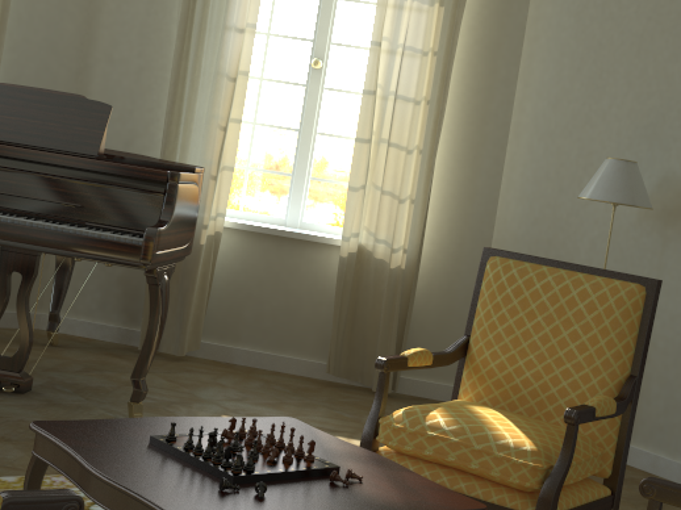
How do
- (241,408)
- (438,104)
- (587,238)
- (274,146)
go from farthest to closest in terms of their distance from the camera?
(274,146), (438,104), (587,238), (241,408)

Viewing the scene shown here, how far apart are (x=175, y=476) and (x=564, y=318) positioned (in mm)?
1644

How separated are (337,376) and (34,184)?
8.05ft

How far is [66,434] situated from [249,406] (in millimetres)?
3014

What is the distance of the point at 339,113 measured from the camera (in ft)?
24.2

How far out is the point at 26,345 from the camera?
5575mm

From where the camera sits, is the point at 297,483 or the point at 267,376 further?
the point at 267,376

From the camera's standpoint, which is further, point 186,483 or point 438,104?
point 438,104

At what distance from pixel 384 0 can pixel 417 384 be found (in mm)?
2303

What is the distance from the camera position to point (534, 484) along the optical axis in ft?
11.4

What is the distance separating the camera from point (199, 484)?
283 centimetres

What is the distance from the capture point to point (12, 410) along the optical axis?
524 cm

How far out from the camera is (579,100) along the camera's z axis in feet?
21.5

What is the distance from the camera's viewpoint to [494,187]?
6.98 meters

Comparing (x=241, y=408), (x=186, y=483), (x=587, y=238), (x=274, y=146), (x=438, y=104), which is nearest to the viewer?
(x=186, y=483)

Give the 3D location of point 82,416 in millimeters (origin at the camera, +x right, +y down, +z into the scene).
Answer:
(-1167, 723, 5342)

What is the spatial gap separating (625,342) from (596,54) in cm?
301

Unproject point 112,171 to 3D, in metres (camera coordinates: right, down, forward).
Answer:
(-1.03, -0.38, 5.24)

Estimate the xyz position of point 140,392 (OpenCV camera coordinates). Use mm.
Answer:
(-914, 623, 5384)

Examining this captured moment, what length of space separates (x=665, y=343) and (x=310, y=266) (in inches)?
86.3

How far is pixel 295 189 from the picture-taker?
7.40 meters

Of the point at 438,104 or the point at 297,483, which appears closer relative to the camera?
the point at 297,483

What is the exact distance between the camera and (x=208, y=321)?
7.22 metres
